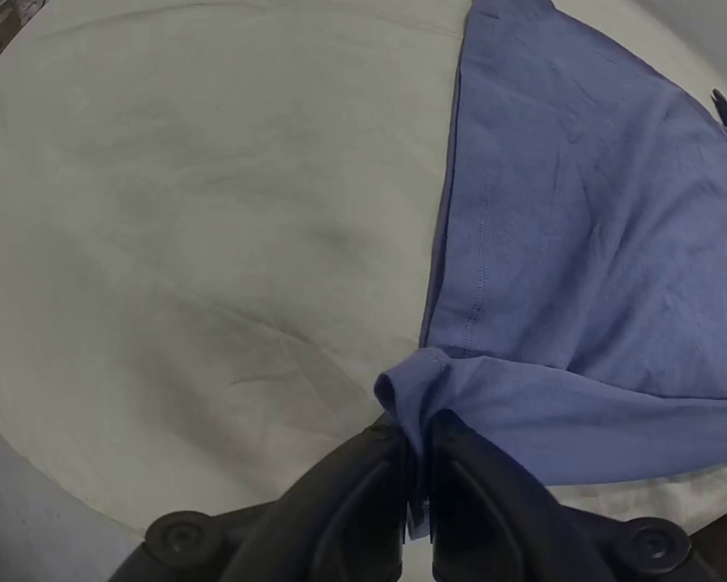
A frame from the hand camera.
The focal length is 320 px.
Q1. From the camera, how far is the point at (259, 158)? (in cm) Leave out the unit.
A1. 14.1

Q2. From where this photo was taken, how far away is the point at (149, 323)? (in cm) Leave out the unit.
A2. 13.5

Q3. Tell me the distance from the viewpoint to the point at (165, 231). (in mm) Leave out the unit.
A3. 133

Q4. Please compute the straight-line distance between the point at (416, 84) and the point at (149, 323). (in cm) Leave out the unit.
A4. 18.5

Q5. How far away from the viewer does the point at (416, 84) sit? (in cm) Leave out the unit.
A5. 15.4

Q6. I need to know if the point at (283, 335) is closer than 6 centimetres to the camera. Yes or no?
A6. no

